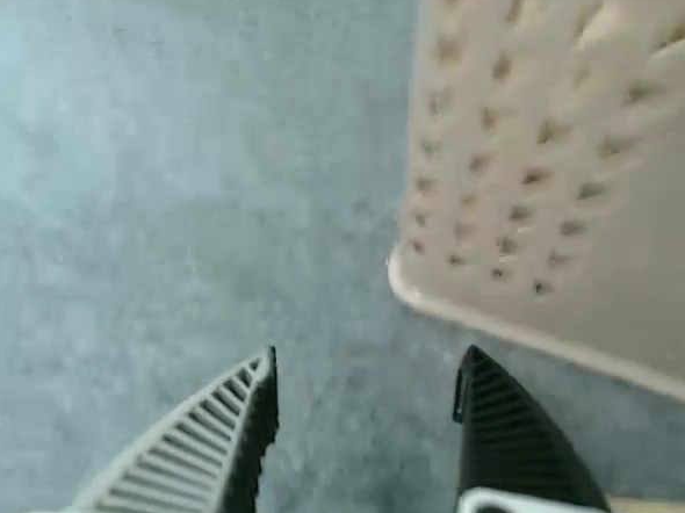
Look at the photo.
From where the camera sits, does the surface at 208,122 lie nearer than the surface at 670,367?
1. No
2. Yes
1
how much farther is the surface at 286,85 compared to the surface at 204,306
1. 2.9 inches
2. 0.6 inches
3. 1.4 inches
1
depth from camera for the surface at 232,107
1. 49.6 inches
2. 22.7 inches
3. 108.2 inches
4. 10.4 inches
4
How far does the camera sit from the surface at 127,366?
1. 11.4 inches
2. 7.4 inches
2
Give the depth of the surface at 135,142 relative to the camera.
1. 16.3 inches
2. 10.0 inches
2
